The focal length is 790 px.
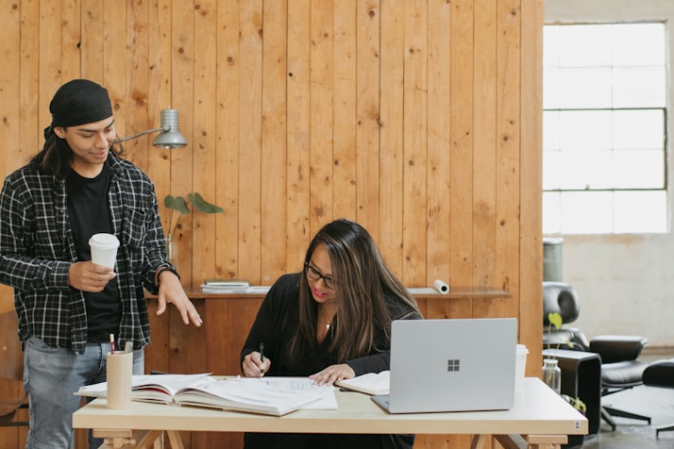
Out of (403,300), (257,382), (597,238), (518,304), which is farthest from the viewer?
(597,238)

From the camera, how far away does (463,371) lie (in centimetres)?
195

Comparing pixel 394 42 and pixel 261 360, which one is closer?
pixel 261 360

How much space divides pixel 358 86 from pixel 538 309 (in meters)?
1.47

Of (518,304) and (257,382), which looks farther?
(518,304)

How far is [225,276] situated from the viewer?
4.11 meters

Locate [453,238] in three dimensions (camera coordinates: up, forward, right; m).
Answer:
(-0.07, 4.10, 0.60)

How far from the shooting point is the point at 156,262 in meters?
2.70

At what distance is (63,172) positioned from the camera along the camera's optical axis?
2.52m

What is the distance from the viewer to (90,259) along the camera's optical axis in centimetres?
257

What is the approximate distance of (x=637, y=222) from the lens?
827cm

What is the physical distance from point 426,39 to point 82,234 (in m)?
2.24

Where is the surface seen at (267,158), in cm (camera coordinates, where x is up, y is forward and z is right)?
(34, 411, -36)

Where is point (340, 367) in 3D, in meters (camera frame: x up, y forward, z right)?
(-0.42, 2.34, 0.01)

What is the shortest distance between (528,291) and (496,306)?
0.61ft

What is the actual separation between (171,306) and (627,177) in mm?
5837

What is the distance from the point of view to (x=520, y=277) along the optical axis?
4092 mm

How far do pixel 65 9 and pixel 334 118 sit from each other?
1.50m

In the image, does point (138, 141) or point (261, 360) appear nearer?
point (261, 360)

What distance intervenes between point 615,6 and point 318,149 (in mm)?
5310

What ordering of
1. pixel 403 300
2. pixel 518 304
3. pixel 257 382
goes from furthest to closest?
pixel 518 304 > pixel 403 300 > pixel 257 382

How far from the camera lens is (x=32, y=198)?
249 centimetres

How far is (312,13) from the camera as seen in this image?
4108mm
